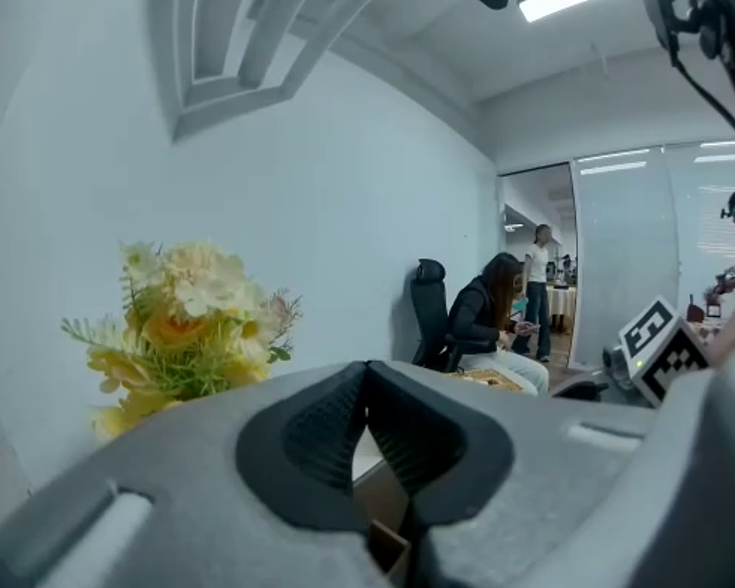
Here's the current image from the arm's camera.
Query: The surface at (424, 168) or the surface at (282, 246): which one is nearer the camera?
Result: the surface at (282, 246)
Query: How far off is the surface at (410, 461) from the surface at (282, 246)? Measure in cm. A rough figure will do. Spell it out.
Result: one hundred ten centimetres
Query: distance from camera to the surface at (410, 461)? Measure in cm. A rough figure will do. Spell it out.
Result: eight centimetres
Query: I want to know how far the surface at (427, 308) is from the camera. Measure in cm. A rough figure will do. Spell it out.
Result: one hundred fifty-two centimetres
